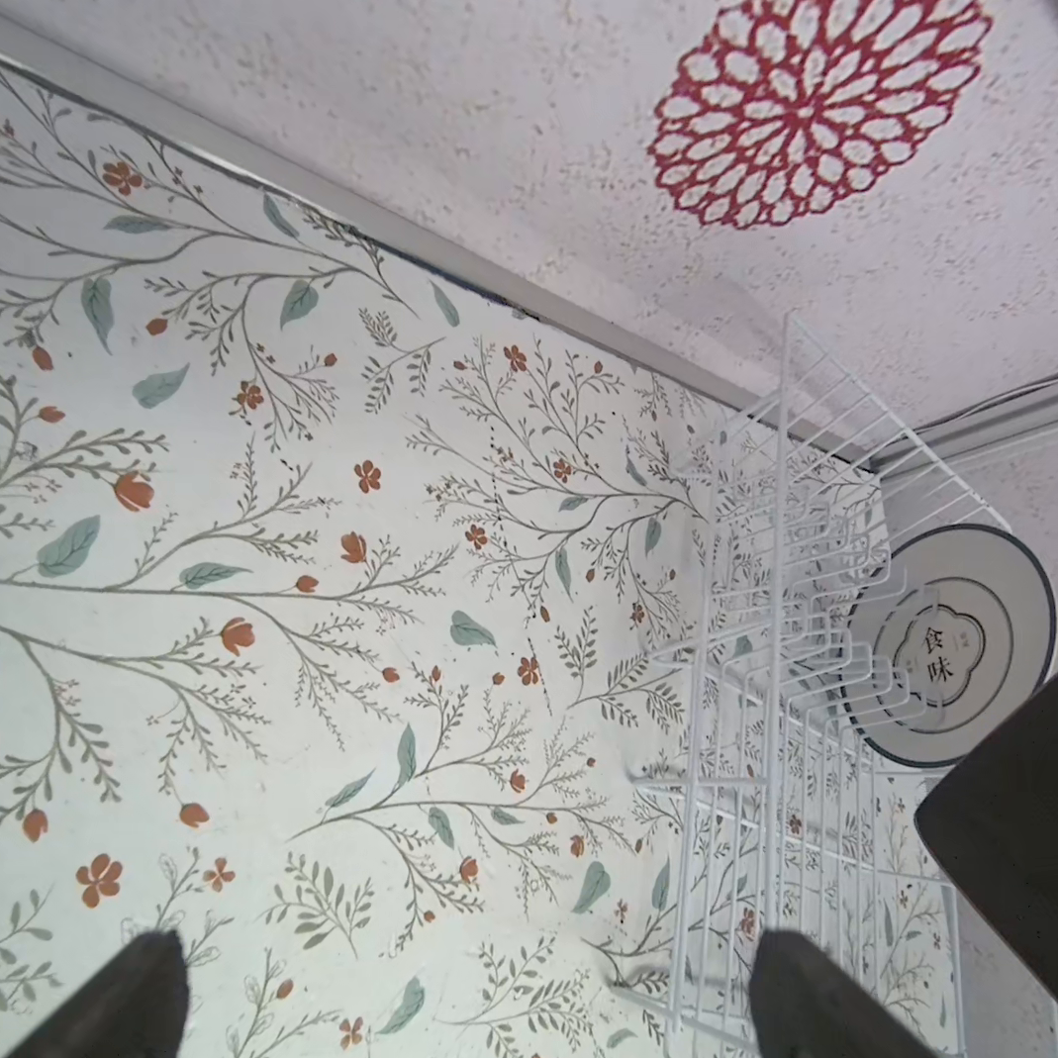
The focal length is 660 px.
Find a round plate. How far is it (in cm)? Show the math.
Location: (964, 636)
Edge pixels: (855, 721), (1034, 557)
Size in pixels = √((1034 − 855)² + (721 − 557)²) = 243 px
Physical size ≈ 18.0 cm
Depth = focal length × physical size / size in pixels = 660 × 18.0 / 243 = 48.9 cm
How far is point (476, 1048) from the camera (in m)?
0.335
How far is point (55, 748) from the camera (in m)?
0.262
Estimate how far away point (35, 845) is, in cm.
25.2
